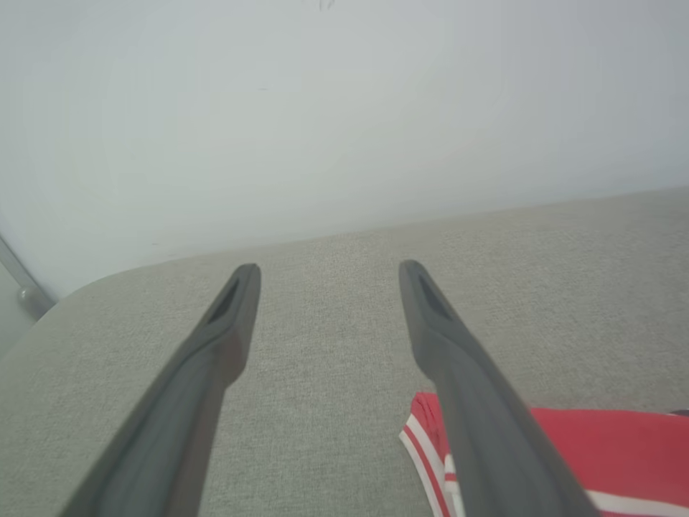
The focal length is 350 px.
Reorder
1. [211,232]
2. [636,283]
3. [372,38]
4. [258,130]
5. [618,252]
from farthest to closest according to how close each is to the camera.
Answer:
[211,232] → [258,130] → [372,38] → [618,252] → [636,283]

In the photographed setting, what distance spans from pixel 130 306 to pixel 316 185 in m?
0.34

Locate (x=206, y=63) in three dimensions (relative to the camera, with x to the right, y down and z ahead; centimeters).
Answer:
(-19.8, -28.0, 48.8)

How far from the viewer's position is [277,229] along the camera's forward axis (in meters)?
0.64

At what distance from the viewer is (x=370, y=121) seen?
0.54 metres

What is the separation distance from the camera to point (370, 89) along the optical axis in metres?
0.51

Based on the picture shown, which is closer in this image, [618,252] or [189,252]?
[618,252]

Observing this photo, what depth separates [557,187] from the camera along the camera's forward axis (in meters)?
0.60

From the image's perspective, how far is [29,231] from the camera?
65.0 centimetres

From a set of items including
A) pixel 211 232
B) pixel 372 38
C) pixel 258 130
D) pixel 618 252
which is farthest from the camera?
pixel 211 232

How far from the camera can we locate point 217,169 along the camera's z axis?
58.0 centimetres

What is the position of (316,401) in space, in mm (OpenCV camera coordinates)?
(-19, 100, 247)

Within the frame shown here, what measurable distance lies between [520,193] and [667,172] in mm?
270

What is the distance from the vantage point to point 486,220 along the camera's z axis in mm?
420

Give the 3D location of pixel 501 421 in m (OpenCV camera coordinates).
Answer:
(0.027, 0.028, 0.060)

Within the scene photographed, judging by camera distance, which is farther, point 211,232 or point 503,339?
point 211,232

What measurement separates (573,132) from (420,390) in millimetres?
535

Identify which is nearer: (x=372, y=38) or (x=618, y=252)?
(x=618, y=252)

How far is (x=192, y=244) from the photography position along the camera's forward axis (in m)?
0.67

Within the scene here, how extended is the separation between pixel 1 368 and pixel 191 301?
20.5cm

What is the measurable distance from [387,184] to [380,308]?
33.5 centimetres

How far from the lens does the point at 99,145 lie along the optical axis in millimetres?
554

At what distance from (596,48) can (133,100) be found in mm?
691
